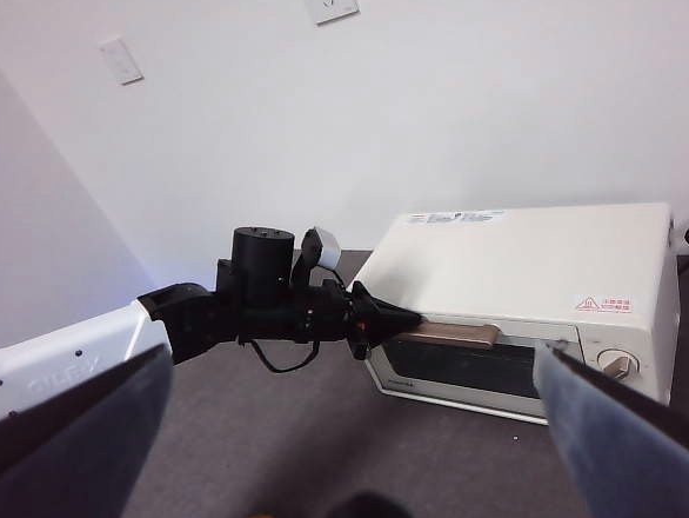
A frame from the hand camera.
Find the distance between point [193, 72] and point [381, 177].
A: 1196 mm
B: 1971 mm
C: 441 mm
D: 726 mm
Answer: C
From where this photo was taken, how far away is point [381, 177]?
A: 112 mm
B: 487 mm
C: 1013 mm
D: 234 mm
Answer: C
Quick one: point [44, 90] or point [184, 264], which is farther out from the camera?
A: point [184, 264]
B: point [44, 90]
Answer: A
For this image, is the camera closer to point [193, 72] or not, when compared with point [213, 248]?
A: No
B: Yes
Answer: B
